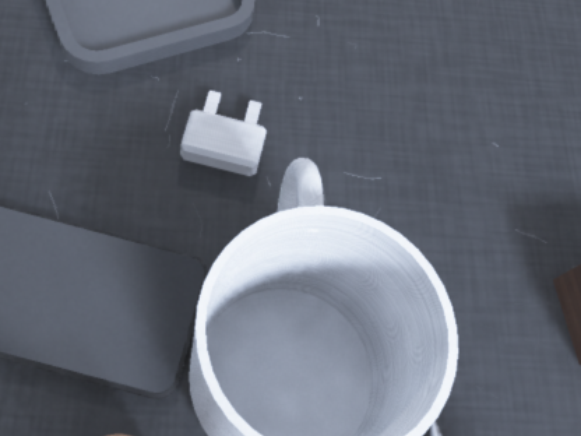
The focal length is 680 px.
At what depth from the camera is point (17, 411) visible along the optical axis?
0.954 ft

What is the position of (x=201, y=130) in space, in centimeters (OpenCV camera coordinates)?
(-4.5, -4.4, 33.9)

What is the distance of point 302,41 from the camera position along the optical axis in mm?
388

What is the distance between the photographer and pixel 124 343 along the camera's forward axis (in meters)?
0.301

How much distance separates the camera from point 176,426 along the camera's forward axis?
0.299 metres

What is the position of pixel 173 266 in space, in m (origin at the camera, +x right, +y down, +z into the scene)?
(-0.055, 0.023, 0.318)

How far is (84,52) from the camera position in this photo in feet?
1.147

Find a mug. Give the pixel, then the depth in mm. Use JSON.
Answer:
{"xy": [320, 340], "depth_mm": 321}

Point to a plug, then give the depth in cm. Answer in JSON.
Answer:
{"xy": [224, 139], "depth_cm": 34.0}

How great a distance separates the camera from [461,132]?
0.381m

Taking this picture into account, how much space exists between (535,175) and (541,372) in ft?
0.350

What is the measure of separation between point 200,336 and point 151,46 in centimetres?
19.7

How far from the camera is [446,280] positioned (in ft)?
1.137

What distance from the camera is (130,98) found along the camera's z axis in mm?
357
